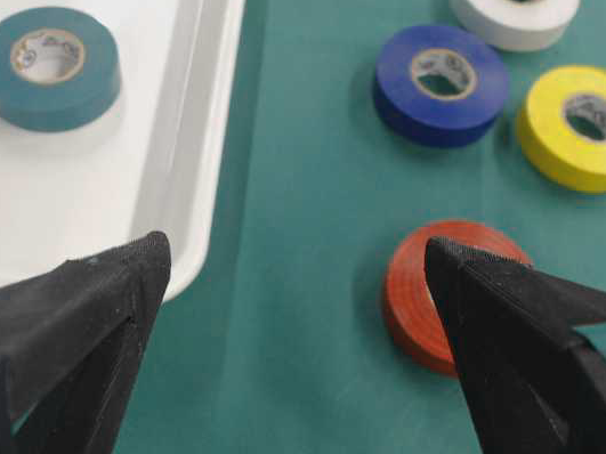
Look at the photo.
Question: Tell me the distance between the camera and the point at 265,355.
A. 32.9 centimeters
B. 74.3 centimeters
C. 49.4 centimeters
Answer: A

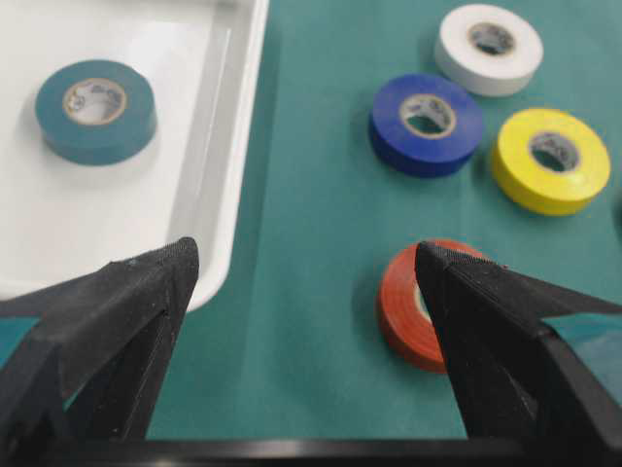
Question: Tell me the distance between the camera and the point at 531,427.
A. 3.3 centimeters
B. 1.7 centimeters
C. 12.1 centimeters
D. 6.3 centimeters
Answer: C

